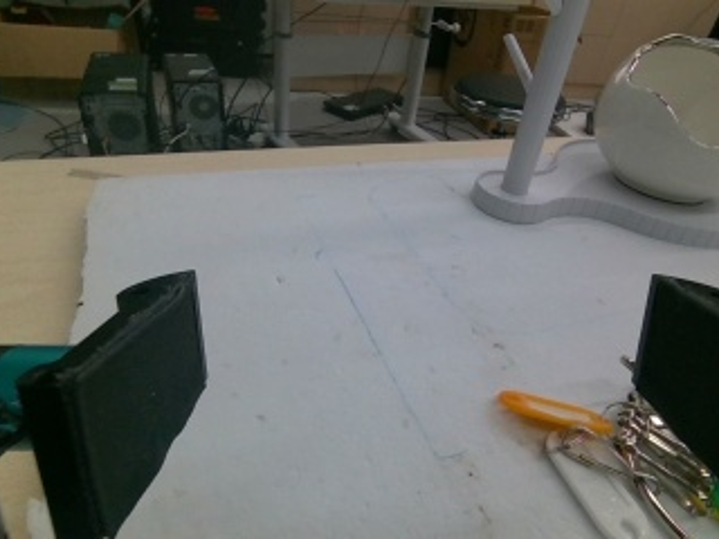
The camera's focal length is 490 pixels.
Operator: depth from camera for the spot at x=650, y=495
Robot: About 182 millimetres.
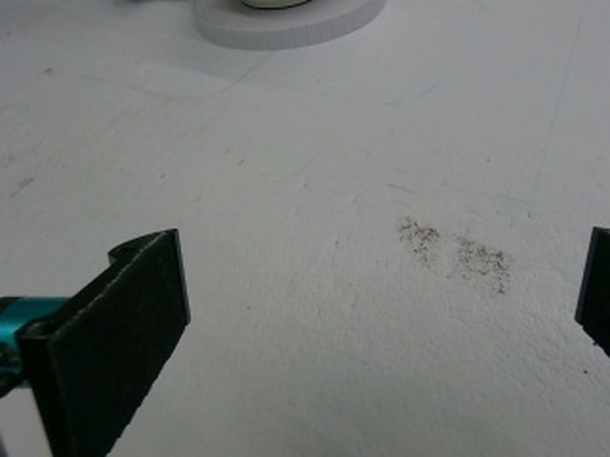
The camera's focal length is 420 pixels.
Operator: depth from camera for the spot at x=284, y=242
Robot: About 190 millimetres.
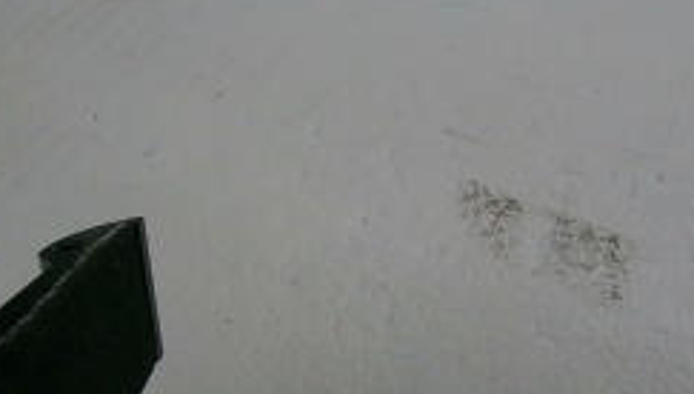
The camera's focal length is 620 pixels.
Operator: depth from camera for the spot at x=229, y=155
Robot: About 205 millimetres.
